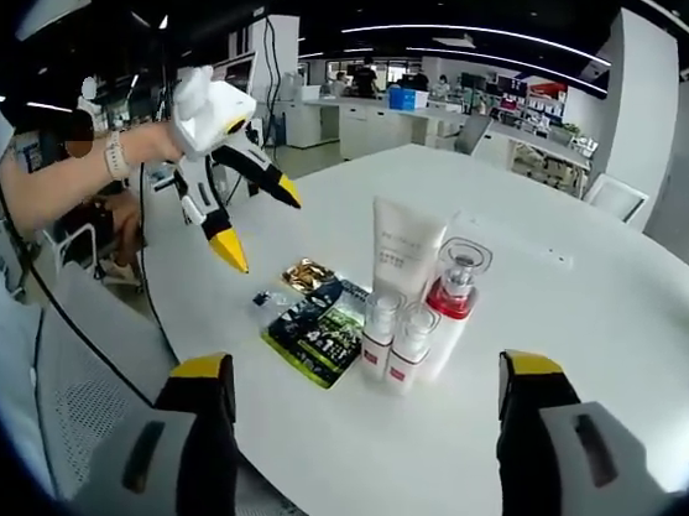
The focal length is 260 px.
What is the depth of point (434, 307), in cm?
19.3
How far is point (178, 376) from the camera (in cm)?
7.0
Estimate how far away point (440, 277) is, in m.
0.198
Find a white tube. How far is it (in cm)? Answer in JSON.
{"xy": [410, 236], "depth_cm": 19.3}
